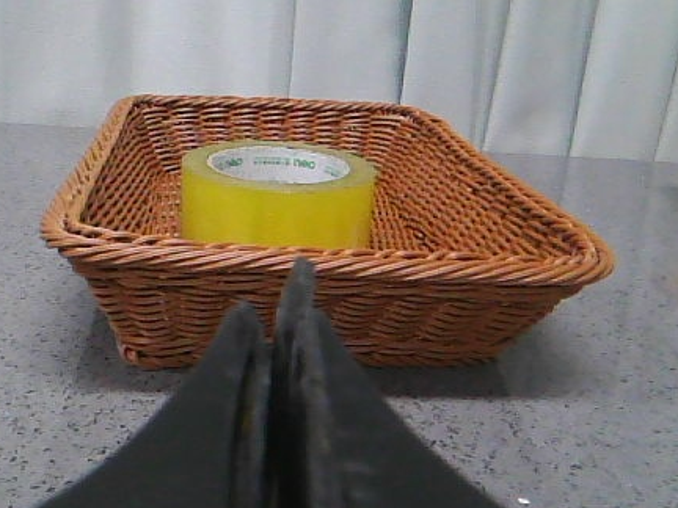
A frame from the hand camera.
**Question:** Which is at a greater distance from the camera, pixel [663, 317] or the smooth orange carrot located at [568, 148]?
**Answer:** Not in the image.

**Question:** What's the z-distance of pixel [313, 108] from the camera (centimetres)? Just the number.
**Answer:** 60.9

